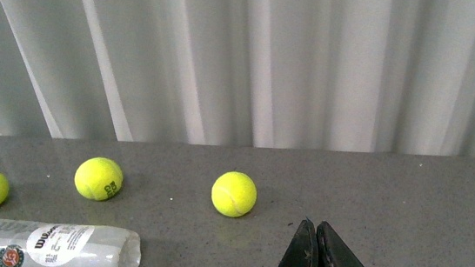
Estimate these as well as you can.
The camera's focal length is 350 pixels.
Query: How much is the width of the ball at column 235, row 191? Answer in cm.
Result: 6.6
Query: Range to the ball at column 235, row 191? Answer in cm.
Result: 50.2
